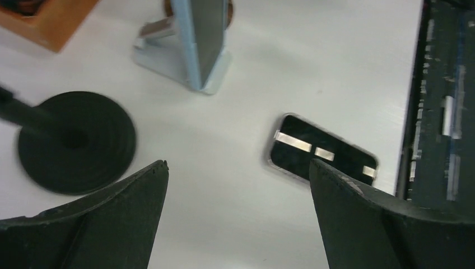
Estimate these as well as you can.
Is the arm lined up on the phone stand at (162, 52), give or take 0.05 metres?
No
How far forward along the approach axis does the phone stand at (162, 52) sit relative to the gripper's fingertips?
~0.191 metres
